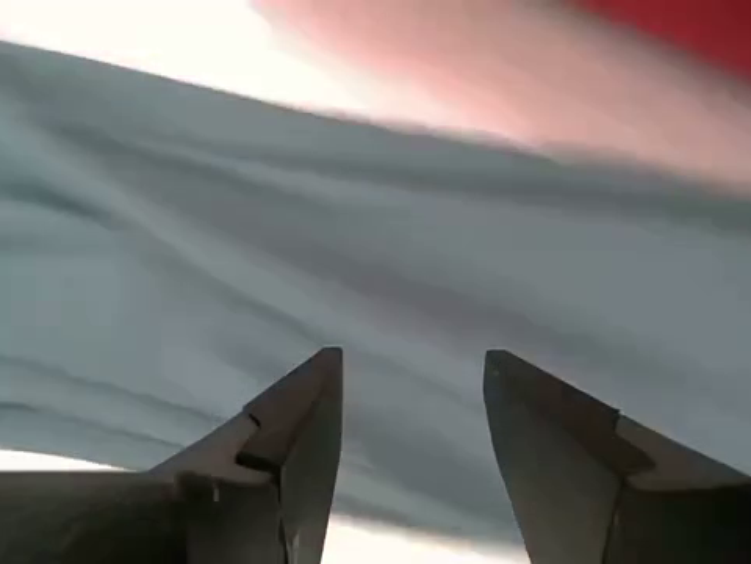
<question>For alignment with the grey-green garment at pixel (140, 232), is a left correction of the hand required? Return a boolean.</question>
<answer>true</answer>
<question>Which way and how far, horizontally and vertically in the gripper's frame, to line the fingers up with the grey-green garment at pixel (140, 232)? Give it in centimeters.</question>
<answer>Shift 14.8 centimeters left and 2.4 centimeters down.</answer>
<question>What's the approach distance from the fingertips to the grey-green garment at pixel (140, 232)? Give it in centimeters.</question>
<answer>Close to 20.6 centimeters.</answer>
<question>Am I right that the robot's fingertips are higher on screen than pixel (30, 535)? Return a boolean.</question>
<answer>True.</answer>
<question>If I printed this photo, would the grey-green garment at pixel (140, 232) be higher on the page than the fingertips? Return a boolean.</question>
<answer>True.</answer>
